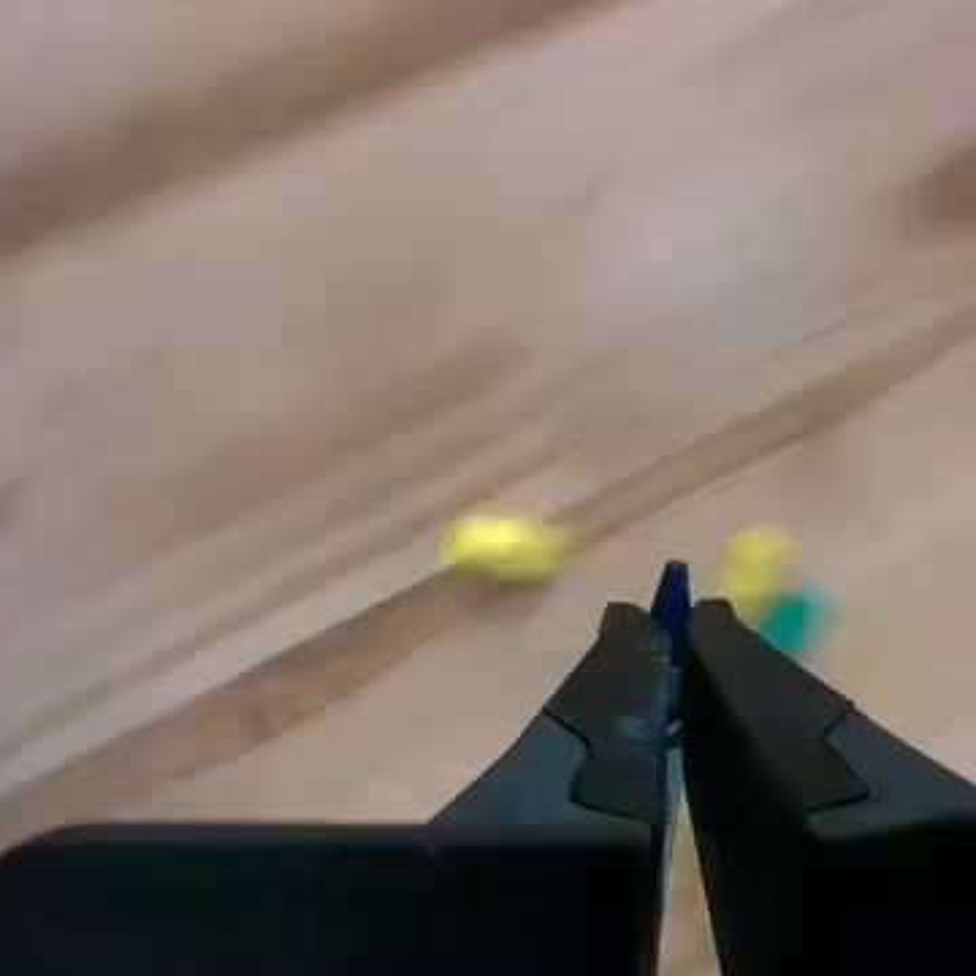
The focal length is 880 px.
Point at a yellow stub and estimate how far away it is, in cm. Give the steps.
Pixel: (505, 546)
Edge pixels: (446, 542), (565, 554)
Span in pixels = √((565 − 446)² + (554 − 542)²) = 120 px
Real span ≈ 2.5 cm
Distance from the camera = focal length × real span / span in pixels = 880 × 2.5 / 120 = 18.3 cm
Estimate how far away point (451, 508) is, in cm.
18.4
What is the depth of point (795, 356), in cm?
19.4
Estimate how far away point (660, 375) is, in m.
0.188
